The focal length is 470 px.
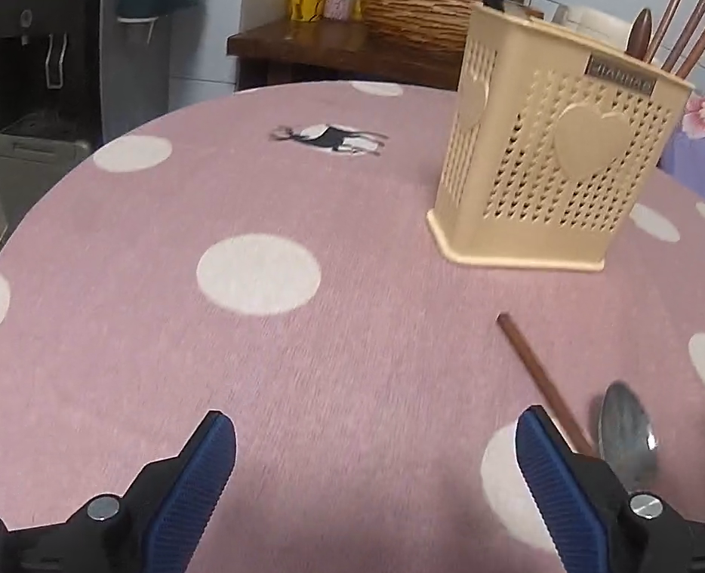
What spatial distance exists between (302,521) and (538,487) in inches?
3.66

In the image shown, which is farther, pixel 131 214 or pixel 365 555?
pixel 131 214

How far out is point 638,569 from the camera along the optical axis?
53mm

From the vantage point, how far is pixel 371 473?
173 mm

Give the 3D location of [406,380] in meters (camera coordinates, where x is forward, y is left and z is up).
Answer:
(0.212, -0.025, -0.044)

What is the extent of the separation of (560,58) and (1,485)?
1.059 feet

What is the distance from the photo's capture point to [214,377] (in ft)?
0.650

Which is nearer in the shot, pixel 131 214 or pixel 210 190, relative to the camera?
pixel 131 214

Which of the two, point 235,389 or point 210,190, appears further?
point 210,190

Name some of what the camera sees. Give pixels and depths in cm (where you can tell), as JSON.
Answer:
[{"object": "single brown chopstick", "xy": [536, 370], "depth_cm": 22.2}, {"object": "cream utensil holder", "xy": [556, 171], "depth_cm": 24.9}, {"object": "water dispenser", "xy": [50, 35]}, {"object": "pink dotted table", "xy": [149, 352], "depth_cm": 20.2}, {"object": "wooden spoon", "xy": [640, 36], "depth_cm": 24.1}, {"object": "metal spoon", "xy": [626, 438], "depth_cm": 17.5}]

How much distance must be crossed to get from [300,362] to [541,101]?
0.595ft

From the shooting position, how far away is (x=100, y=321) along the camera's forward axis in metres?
0.211

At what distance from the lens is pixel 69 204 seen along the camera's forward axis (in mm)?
284

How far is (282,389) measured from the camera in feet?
0.653

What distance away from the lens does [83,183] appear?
30.8cm

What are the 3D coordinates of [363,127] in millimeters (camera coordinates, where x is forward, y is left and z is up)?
(446, -10, 160)

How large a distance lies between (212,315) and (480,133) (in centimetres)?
17.2

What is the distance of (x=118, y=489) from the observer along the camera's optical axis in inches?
5.87
